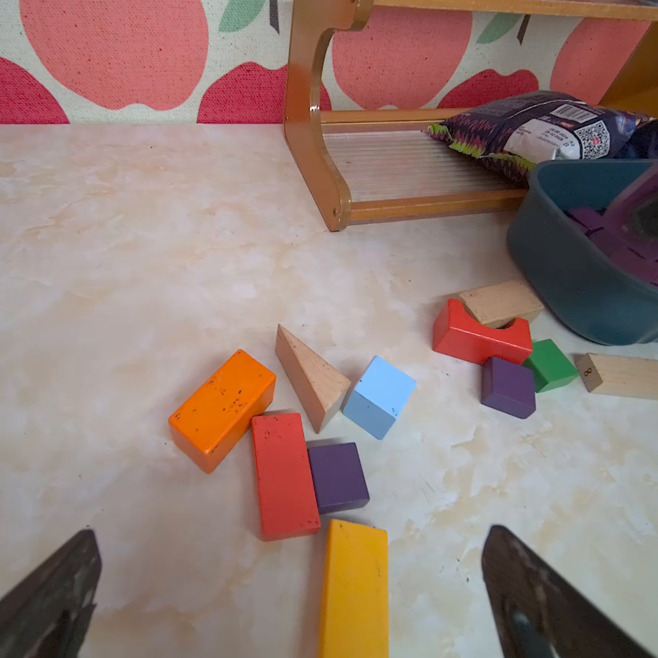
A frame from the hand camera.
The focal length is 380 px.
To push the green block at (x=549, y=366) closer to the purple cube at (x=337, y=477), which way in the camera image should the gripper shove it, left or right? left
If the green block at (x=549, y=366) were pushed to the right in the image, would it end up nearer the photo's centre? no
Suppose the image is a map with north at the bottom. Is the purple cube at (x=337, y=477) north of the green block at (x=549, y=366)? yes
